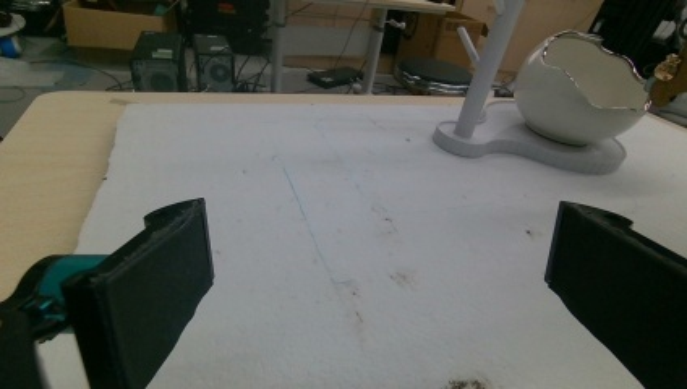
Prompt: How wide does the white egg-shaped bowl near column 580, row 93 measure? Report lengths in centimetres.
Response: Approximately 14.1 centimetres.

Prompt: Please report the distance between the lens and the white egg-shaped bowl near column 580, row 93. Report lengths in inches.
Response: Approximately 13.8 inches.

